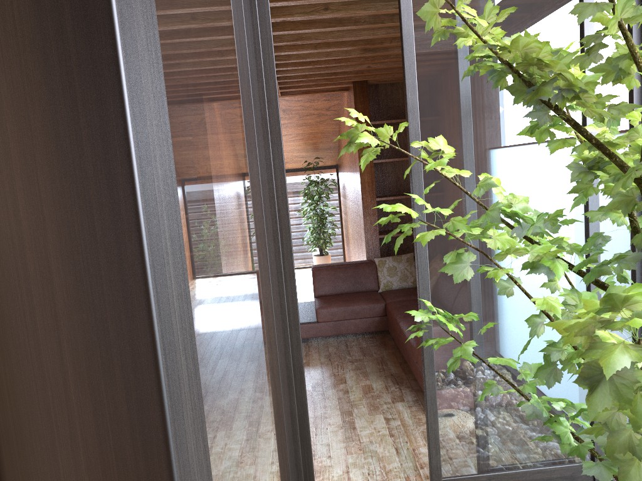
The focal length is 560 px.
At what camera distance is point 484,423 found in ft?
7.87

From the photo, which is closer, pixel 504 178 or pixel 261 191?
pixel 261 191

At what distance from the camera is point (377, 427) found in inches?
125

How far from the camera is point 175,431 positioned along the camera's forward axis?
199 mm

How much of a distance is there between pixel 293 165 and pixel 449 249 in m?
6.29

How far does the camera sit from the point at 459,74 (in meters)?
2.21

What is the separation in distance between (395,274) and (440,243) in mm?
2986

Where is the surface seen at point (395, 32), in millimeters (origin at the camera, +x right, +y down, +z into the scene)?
(413, -1339, 3527)

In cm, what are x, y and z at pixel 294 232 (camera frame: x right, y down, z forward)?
(-55, -18, 861)

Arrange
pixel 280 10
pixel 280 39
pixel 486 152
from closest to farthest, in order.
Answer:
1. pixel 486 152
2. pixel 280 10
3. pixel 280 39

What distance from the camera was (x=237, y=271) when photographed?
0.99 metres

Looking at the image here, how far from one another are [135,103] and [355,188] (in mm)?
5931

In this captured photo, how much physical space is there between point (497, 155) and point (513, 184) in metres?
0.14

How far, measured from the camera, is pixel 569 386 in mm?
2401

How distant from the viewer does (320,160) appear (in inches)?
315

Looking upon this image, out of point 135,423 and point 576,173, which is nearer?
point 135,423

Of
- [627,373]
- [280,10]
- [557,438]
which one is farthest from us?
[280,10]

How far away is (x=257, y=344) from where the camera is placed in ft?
3.98

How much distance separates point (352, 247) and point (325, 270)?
1.91 m

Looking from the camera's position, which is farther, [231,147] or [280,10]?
[280,10]

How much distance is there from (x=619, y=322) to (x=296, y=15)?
2.67m

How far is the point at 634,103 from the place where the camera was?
7.52ft

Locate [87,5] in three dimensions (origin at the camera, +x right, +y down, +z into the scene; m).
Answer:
(-0.08, -0.07, 0.17)
